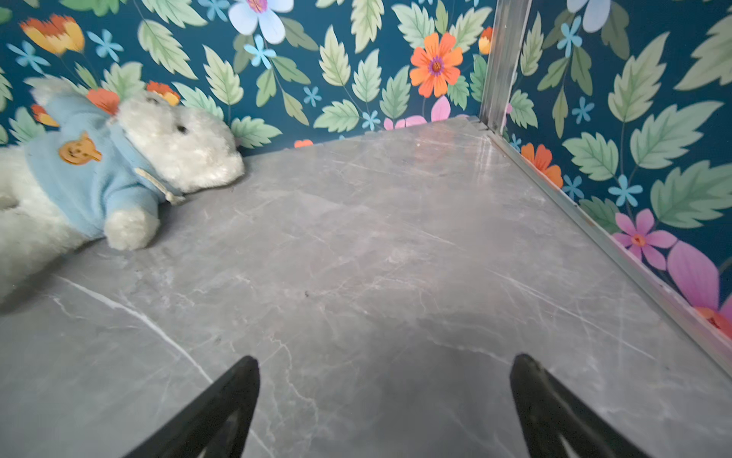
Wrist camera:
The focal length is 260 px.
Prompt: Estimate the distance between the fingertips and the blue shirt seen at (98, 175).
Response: 358 millimetres in a straight line.

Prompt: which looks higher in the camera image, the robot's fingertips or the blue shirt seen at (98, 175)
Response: In the camera image, the blue shirt seen at (98, 175) appears higher than the robot's fingertips.

